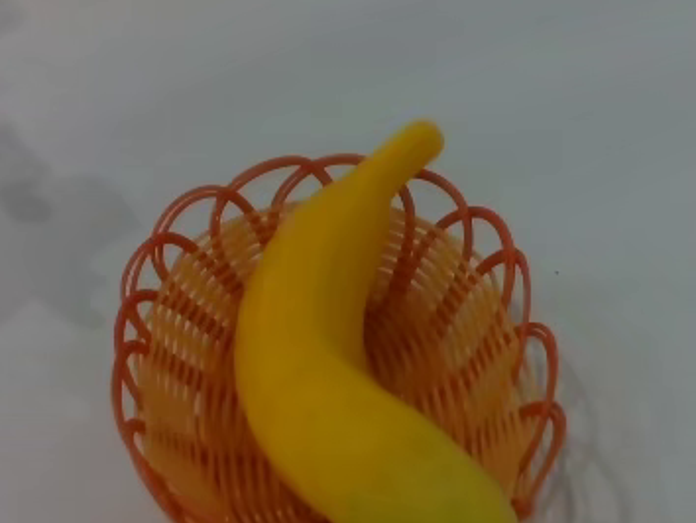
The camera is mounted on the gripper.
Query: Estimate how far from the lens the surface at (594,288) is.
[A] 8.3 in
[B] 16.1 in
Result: B
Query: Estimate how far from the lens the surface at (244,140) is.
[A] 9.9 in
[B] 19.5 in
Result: B
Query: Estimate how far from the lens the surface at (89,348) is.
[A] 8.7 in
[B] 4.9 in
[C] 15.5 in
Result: C
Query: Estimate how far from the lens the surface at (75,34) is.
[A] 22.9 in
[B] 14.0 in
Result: A
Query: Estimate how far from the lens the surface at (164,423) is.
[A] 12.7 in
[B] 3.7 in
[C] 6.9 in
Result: A
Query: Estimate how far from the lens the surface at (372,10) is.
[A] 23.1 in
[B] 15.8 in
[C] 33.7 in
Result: A
